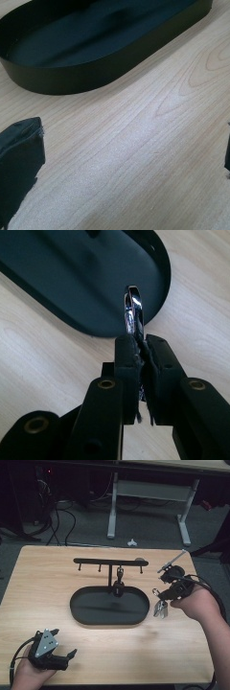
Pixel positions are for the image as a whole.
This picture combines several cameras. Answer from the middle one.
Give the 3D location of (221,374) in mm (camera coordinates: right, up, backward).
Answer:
(141, -39, -270)

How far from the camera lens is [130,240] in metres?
0.27

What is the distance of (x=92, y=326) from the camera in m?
0.27

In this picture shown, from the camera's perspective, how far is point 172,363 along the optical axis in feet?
0.27

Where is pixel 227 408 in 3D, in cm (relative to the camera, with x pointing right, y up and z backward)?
(3.3, -1.9, -6.0)

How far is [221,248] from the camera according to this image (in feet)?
0.92

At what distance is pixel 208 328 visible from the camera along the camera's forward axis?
273mm

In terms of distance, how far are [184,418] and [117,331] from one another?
0.673ft

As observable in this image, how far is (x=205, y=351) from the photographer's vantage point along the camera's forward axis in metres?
0.27

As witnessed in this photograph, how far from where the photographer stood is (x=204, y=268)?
0.910 feet

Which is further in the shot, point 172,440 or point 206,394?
point 172,440

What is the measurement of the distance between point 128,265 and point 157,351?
0.695ft

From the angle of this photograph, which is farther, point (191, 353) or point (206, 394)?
point (191, 353)

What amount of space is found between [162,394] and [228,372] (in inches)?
9.19

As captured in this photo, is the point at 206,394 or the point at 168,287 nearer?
the point at 206,394

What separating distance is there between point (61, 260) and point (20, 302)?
0.08 m

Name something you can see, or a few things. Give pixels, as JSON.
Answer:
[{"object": "shiny chrome ring", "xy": [133, 309]}]

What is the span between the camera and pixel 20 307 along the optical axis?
0.27m
